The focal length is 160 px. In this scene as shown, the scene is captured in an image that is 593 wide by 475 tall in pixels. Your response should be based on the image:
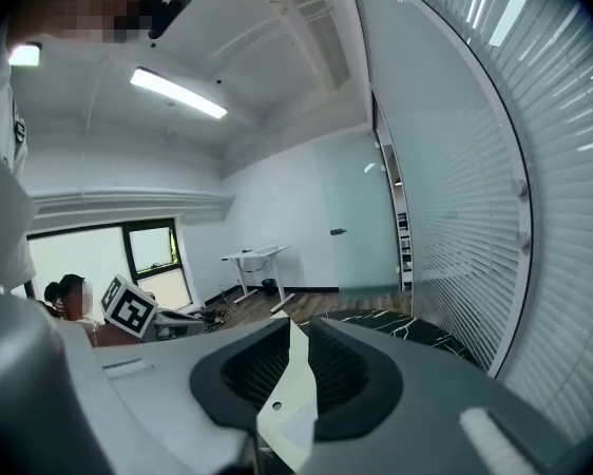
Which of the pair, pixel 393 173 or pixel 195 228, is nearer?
pixel 393 173

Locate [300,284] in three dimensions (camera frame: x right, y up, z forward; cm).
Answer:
(6.1, -80.0, 264.0)

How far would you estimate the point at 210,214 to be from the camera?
9.864 ft

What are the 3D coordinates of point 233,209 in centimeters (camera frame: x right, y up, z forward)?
(-127.1, 56.6, 308.5)

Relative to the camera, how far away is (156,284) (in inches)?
85.19

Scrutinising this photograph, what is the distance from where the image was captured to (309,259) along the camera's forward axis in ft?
8.106

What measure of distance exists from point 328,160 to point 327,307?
6.627 feet

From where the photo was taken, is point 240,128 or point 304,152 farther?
point 240,128

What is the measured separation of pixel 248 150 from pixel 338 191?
1.959 metres

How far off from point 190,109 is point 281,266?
9.825 ft

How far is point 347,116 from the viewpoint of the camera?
1.987m

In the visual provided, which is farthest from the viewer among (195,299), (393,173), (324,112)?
(195,299)

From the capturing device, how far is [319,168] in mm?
2173

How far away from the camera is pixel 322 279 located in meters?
2.432

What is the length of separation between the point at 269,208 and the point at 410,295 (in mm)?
2513

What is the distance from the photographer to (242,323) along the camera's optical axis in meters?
1.958

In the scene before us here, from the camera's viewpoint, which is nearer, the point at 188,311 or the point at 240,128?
the point at 188,311

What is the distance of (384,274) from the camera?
77.22 inches

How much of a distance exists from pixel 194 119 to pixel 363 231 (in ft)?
10.532

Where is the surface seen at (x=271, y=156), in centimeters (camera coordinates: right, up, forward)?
(-43.1, 139.3, 256.3)

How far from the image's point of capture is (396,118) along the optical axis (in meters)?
0.782

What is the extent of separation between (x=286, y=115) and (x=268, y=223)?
1937 millimetres

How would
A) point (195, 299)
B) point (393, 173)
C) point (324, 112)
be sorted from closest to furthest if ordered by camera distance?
point (393, 173)
point (324, 112)
point (195, 299)
